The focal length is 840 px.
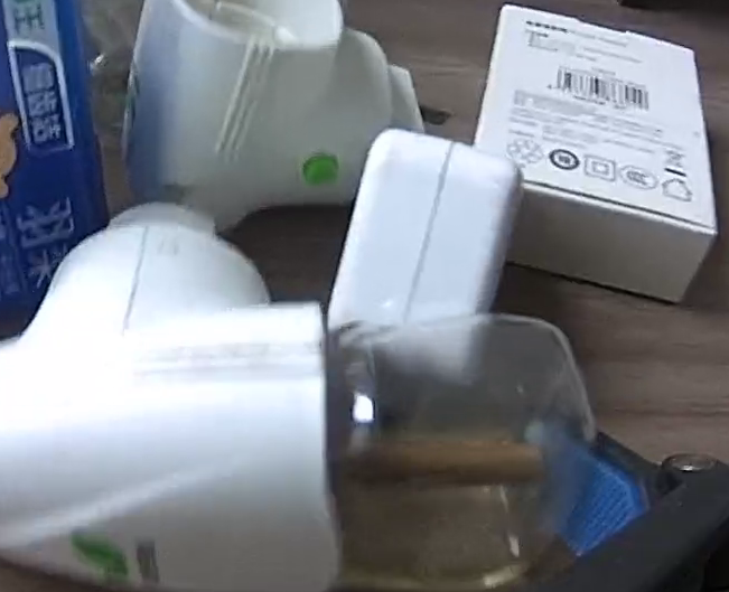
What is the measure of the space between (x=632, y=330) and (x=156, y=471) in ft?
0.44

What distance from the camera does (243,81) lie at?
15.0 centimetres

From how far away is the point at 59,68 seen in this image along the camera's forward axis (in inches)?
5.34

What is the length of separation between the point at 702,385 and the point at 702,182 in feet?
0.16

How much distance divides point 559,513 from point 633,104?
4.64 inches

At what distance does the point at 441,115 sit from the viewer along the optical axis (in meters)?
0.24

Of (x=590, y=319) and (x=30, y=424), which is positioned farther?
(x=590, y=319)

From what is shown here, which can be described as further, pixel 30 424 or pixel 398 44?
pixel 398 44

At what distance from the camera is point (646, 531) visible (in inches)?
3.34

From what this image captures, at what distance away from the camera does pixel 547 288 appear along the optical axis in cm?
19.8

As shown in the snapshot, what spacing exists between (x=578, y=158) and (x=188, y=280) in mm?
99

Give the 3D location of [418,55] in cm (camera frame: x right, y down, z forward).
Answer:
(1.8, -7.6, 25.7)

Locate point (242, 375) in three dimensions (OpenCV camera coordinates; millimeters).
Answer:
(-15, 10, 104)

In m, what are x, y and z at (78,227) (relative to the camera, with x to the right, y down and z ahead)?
(-0.057, -0.013, 0.161)

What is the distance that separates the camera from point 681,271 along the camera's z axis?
0.19 meters

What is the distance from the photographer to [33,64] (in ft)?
0.43

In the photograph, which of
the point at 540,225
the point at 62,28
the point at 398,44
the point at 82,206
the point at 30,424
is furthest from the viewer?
the point at 398,44

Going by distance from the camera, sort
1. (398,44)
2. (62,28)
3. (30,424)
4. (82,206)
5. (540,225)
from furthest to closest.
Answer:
(398,44) > (540,225) > (82,206) > (62,28) > (30,424)

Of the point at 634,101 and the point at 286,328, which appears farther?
the point at 634,101

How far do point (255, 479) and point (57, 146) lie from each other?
8.0 cm

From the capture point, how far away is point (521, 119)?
189 mm

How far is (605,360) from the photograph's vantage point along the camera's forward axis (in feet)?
0.63

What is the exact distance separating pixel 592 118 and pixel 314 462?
124mm
